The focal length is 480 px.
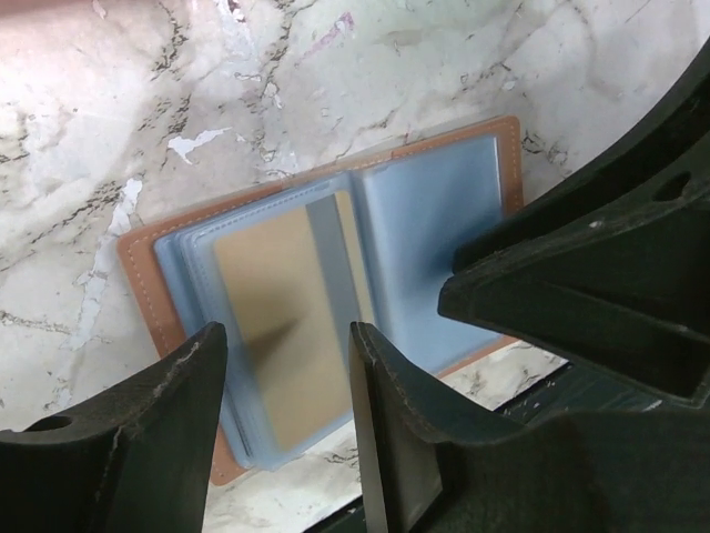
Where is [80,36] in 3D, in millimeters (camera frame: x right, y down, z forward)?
(-78, -66, 130)

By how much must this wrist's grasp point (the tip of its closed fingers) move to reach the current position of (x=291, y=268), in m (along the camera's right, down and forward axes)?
(-0.002, -0.020, 0.018)

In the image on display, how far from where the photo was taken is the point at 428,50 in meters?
0.182

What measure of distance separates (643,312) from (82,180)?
17.2cm

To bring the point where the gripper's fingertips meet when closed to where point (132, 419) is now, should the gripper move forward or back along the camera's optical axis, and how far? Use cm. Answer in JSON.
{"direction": "back", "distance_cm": 7.5}

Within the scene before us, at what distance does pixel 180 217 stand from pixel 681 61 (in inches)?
9.69

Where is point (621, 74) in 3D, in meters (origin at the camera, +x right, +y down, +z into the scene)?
(0.121, -0.087, 0.229)

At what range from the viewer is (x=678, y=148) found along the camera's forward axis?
0.509 feet

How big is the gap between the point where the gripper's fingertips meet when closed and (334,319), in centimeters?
3.4

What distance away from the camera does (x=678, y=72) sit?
0.246 meters

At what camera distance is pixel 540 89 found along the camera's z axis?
0.210 metres

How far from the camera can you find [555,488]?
3.8 centimetres

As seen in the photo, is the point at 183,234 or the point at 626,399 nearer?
the point at 183,234

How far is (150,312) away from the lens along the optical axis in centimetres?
15.9

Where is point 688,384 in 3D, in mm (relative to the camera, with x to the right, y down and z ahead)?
(97, 34, 147)

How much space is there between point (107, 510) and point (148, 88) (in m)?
0.124

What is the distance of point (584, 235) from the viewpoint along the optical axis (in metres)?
0.143

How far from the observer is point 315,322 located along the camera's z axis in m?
0.175

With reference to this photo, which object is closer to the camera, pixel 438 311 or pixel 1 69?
pixel 1 69

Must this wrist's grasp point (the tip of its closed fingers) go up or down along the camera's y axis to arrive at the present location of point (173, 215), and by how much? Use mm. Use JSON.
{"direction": "up", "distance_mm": 37}

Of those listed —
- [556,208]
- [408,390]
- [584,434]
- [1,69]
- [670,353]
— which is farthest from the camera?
[556,208]

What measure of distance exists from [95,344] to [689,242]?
181 mm

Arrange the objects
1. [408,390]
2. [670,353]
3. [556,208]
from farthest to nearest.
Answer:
[556,208] → [670,353] → [408,390]

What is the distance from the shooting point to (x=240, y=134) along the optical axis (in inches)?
6.22

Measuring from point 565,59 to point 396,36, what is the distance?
0.274 feet

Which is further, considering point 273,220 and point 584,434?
point 273,220

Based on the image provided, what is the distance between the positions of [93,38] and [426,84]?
115 mm
